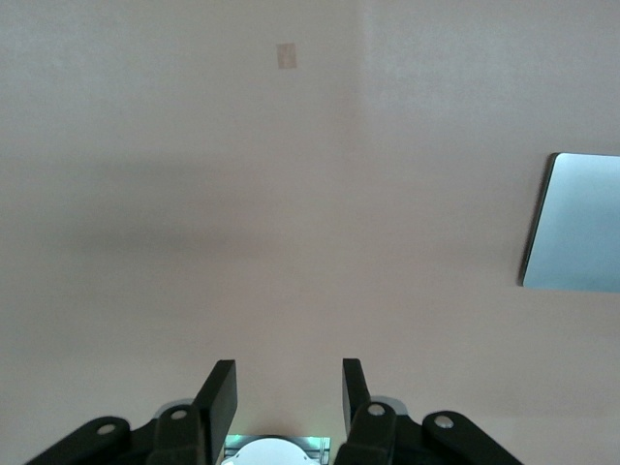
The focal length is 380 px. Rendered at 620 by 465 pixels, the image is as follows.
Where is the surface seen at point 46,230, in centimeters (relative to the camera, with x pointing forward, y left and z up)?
(55.0, 39.4, 1.0)

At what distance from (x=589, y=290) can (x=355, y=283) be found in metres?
0.374

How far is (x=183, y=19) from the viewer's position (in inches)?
18.33

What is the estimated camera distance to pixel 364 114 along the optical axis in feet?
1.662

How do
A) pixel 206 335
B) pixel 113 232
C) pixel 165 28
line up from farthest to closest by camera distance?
1. pixel 206 335
2. pixel 113 232
3. pixel 165 28

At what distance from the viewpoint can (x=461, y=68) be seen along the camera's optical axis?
0.490m

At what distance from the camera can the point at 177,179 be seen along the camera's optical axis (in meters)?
0.530

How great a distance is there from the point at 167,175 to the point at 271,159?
150mm

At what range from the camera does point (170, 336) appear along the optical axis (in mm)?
612

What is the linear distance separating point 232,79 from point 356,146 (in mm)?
187

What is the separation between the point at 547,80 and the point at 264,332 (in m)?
0.548

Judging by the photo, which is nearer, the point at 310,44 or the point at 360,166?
the point at 310,44

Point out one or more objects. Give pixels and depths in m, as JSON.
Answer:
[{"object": "laptop", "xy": [581, 223], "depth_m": 0.556}]

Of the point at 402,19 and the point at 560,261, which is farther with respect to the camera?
the point at 560,261

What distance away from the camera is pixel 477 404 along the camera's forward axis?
67.0 centimetres

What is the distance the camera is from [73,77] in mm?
484

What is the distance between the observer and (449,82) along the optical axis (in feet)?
1.626

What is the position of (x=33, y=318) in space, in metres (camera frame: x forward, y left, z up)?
(0.597, 0.449, -0.131)
